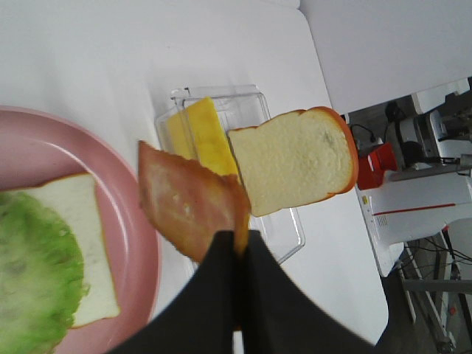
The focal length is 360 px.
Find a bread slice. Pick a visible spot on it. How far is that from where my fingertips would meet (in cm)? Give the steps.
Where the fingertips would meet: at (234, 256), depth ≈ 12.1 cm
Bread slice: at (297, 158), depth ≈ 38.3 cm
Ahead = object depth - fingertip depth = 38.3 - 12.1 = 26.2 cm
Right of the fingertips ≈ 6.6 cm
Down from the fingertips ≈ -3.4 cm
Straight-line distance = √(ahead² + right² + down²) = √(26.2² + 6.6² + (-3.4)²) = 27.2 cm
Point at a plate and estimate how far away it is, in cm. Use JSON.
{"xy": [45, 147], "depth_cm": 26.5}
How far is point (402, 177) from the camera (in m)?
1.798
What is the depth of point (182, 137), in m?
0.329
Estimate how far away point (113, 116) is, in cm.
32.6
